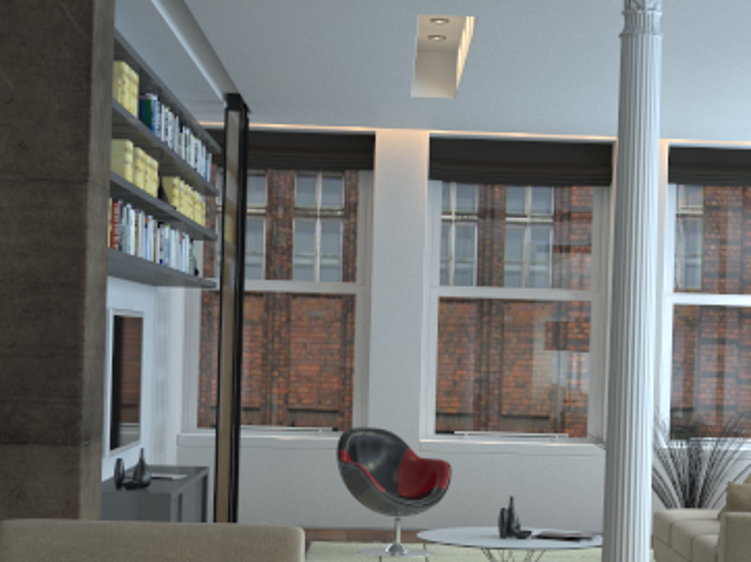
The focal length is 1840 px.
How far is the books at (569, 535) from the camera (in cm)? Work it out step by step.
Edges: (533, 532), (595, 538)
Real size ~ 33.2 cm
Size in pixels = sqrt((595 - 533)**2 + (538 - 532)**2) = 62 px
Depth = focal length * real size / size in pixels = 1840 * 33.2 / 62 = 985.3 cm
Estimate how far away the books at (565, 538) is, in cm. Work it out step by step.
Edges: (530, 536), (598, 541)
Real size ~ 35.8 cm
Size in pixels = sqrt((598 - 530)**2 + (541 - 536)**2) = 68 px
Depth = focal length * real size / size in pixels = 1840 * 35.8 / 68 = 968.7 cm
